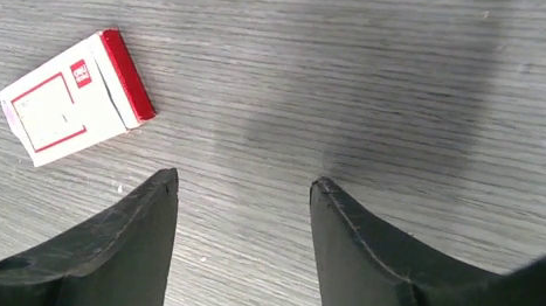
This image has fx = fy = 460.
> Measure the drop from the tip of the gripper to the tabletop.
0.018 m
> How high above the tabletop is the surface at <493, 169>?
0.000 m
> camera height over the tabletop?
0.134 m
